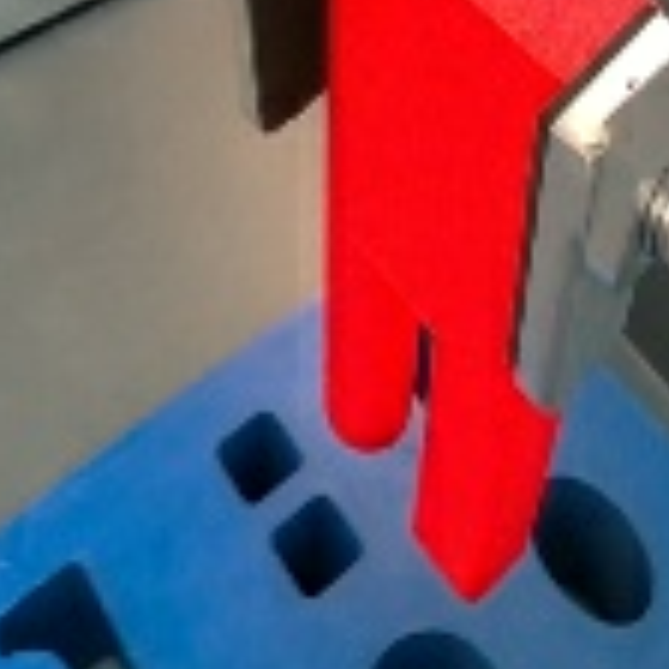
If you measured straight from the surface at (98, 68) to the surface at (522, 498) with a ruler, what would you get? [centimeters] Round it. Just the number. Answer: 38
The surface at (522, 498) further away than the surface at (98, 68)? (yes/no) Answer: No
Check whether the surface at (582, 68) lies at a greater depth than the surface at (552, 570). (yes/no) Answer: No
How far off is the surface at (182, 212) from whoever took this picture? [centimeters] Round it. Just the number. Answer: 44
